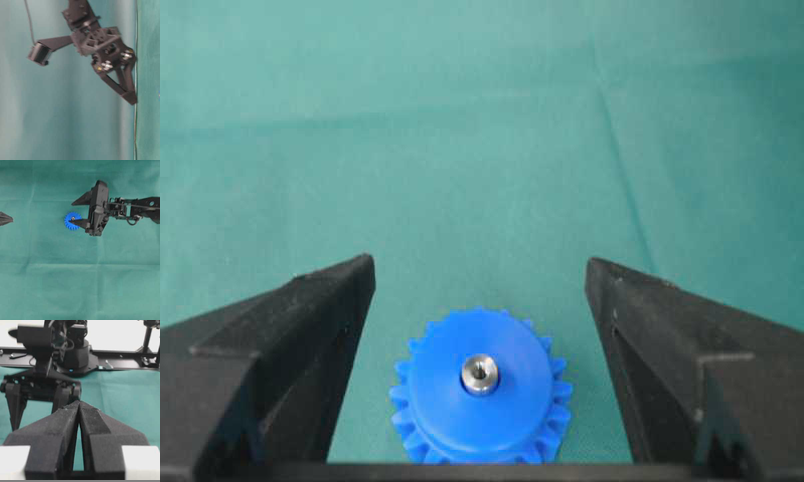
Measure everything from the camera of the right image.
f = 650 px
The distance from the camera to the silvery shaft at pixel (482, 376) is 218 mm.
